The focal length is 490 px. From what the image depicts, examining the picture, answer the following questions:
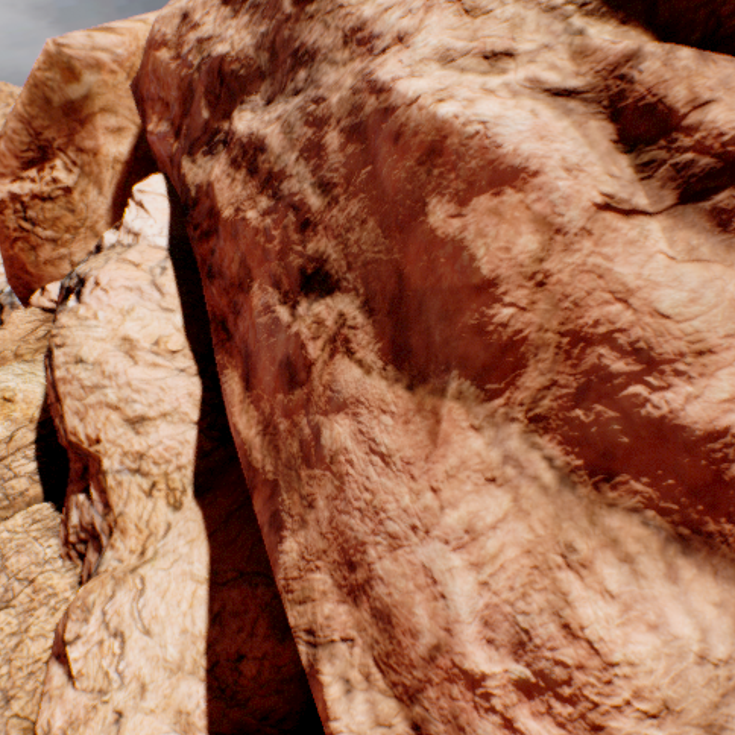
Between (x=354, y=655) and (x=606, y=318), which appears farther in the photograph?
(x=354, y=655)

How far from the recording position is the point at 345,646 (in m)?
1.82

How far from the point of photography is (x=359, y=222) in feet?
6.85

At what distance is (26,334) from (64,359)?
2.83 m

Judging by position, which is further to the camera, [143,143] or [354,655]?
[143,143]

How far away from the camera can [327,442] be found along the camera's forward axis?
6.84ft

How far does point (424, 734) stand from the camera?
1626 millimetres

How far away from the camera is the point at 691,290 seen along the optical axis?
1372mm

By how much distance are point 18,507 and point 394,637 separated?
388 centimetres

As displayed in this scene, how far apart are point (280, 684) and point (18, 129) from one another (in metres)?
6.42

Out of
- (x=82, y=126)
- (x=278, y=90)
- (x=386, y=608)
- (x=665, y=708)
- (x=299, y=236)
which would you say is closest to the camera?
(x=665, y=708)

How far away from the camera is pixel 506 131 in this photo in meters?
1.57

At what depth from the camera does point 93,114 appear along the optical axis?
205 inches

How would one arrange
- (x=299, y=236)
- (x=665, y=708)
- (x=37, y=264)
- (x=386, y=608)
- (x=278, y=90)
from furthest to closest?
(x=37, y=264), (x=278, y=90), (x=299, y=236), (x=386, y=608), (x=665, y=708)

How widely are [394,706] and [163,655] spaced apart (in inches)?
69.1

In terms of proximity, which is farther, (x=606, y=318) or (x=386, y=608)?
(x=386, y=608)

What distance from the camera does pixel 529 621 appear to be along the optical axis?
149 centimetres

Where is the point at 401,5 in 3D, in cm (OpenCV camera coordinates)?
(16, -176, 221)

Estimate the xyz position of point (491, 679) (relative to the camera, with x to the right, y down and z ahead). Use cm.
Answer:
(35, 88, 150)

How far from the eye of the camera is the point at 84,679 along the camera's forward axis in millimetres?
2780

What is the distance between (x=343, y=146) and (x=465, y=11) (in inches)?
29.3

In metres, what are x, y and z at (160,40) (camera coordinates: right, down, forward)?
(-1.88, -2.98, 4.07)

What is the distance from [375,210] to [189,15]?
11.2ft
